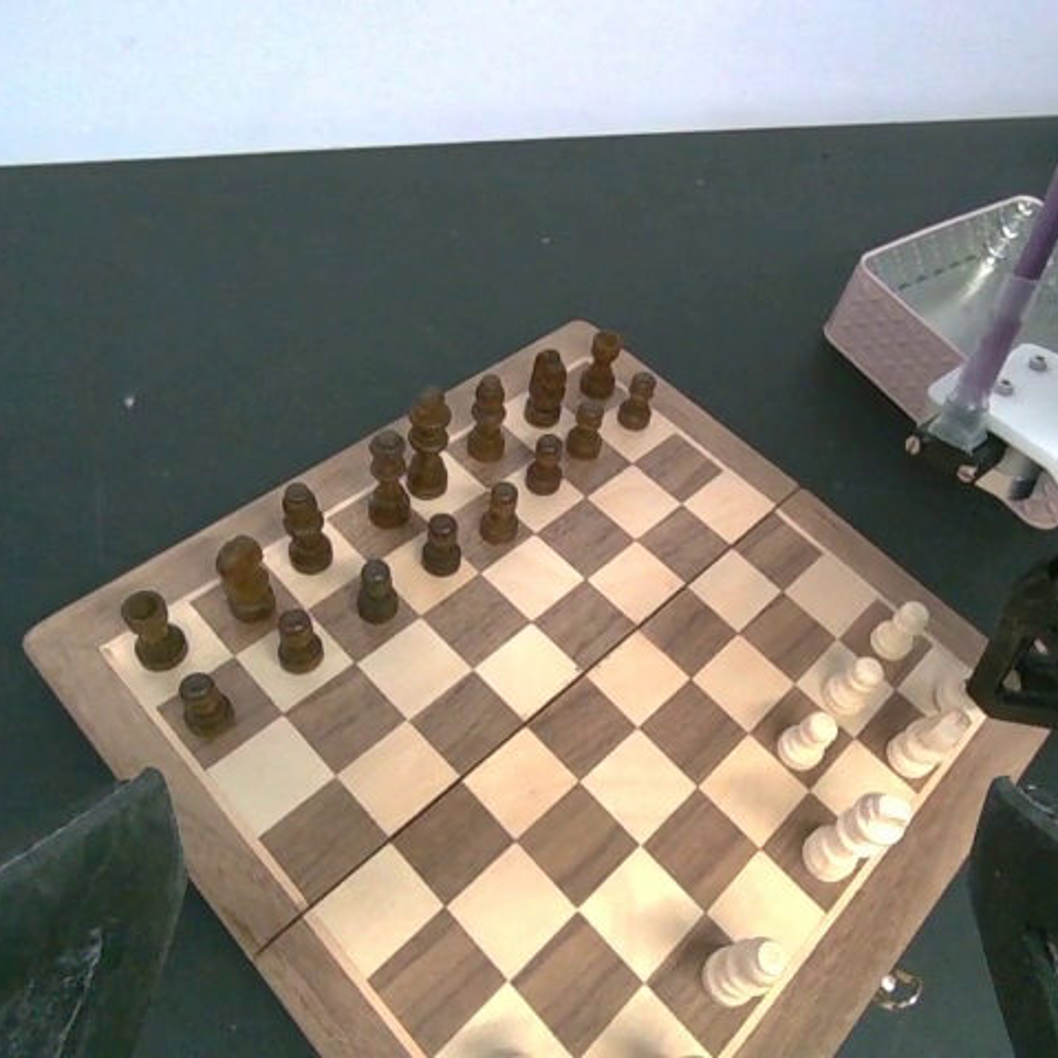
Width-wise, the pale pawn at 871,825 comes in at 1.8 cm.
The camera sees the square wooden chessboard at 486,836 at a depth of 28.7 cm.
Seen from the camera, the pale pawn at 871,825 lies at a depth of 26.3 cm.
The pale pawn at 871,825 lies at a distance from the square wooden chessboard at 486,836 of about 12.3 cm.
